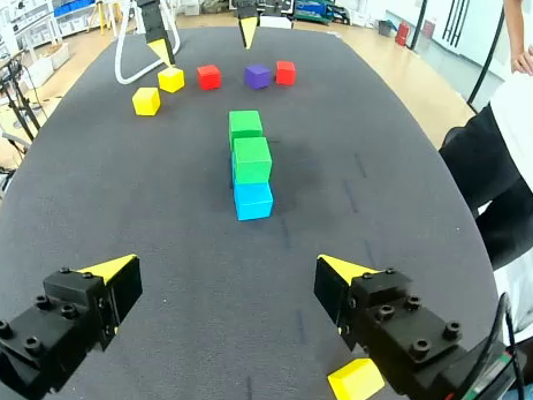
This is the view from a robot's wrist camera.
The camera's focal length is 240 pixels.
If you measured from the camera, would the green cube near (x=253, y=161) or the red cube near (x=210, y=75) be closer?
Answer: green cube
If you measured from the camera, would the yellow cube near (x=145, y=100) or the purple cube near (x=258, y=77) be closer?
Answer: yellow cube
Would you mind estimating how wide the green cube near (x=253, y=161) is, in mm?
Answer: 31
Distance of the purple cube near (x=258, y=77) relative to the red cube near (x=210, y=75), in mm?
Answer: 76
